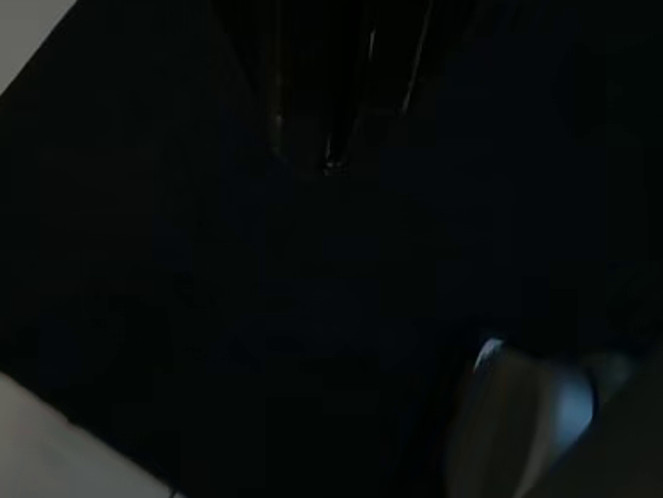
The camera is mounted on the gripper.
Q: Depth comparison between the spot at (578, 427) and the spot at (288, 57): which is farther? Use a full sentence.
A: Between the spot at (578, 427) and the spot at (288, 57), the object deeper in the scene is the spot at (578, 427).
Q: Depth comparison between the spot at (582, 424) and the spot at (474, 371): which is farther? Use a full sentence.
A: Between the spot at (582, 424) and the spot at (474, 371), the object deeper in the scene is the spot at (474, 371).
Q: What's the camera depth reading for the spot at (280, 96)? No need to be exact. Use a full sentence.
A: The spot at (280, 96) appears at a camera distance of 8cm.
